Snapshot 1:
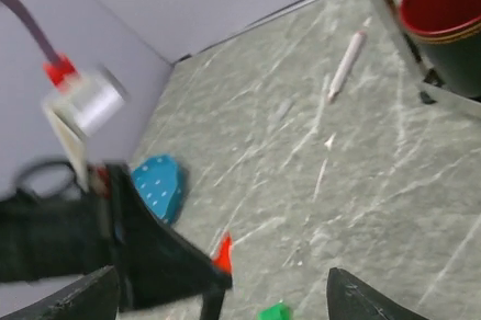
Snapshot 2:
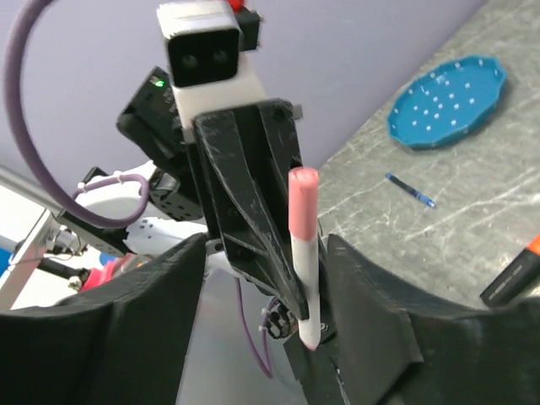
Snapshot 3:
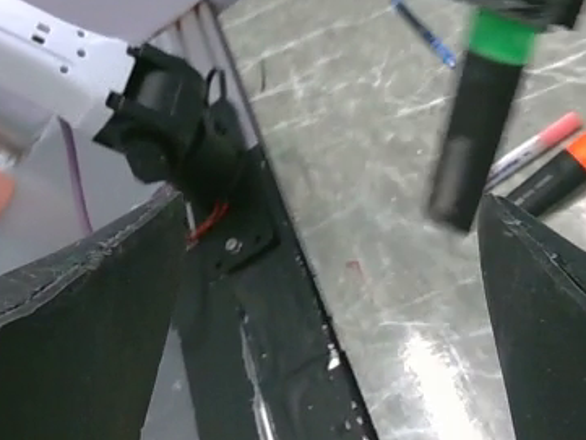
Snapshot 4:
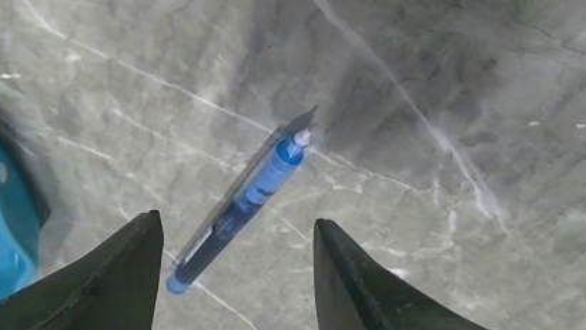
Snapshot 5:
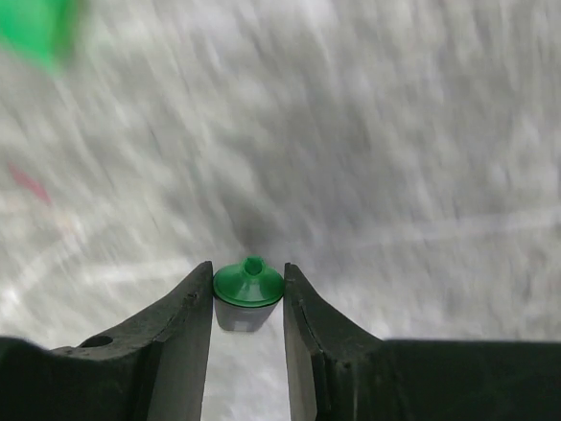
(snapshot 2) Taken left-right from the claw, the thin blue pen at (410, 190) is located 21.5 centimetres right.
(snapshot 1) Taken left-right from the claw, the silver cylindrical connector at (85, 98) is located 8.7 centimetres left.
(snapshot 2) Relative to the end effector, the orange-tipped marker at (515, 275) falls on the right.
